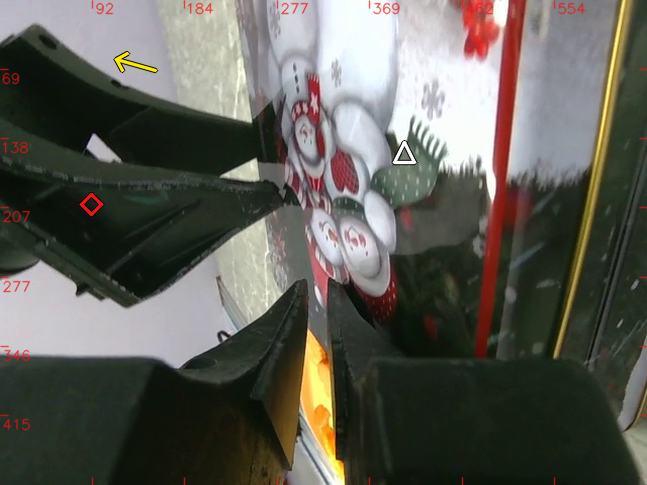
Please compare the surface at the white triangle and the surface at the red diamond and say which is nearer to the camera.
surface at the white triangle

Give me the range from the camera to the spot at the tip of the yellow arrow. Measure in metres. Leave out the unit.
0.621

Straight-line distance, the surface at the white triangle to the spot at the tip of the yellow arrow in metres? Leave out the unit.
0.696

